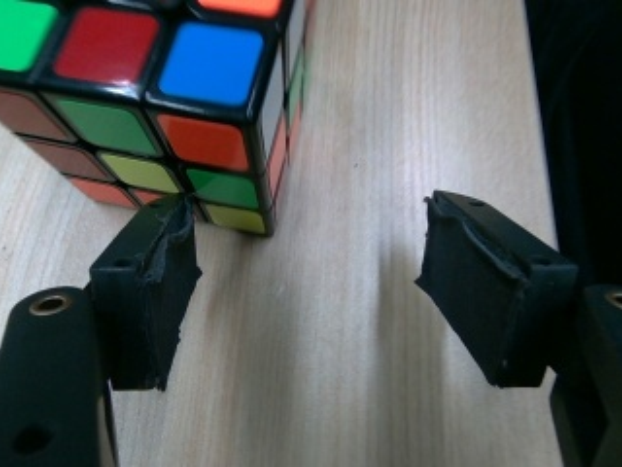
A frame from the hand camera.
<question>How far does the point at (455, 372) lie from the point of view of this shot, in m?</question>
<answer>Roughly 0.108 m.</answer>
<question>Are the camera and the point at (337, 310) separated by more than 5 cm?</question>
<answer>Yes.</answer>
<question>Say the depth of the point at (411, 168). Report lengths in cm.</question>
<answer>Roughly 12.6 cm.</answer>
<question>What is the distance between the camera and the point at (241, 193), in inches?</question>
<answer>Roughly 3.3 in.</answer>
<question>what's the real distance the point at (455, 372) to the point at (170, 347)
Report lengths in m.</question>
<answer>Roughly 0.071 m.</answer>
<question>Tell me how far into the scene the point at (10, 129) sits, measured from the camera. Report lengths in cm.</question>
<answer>Roughly 7.4 cm.</answer>
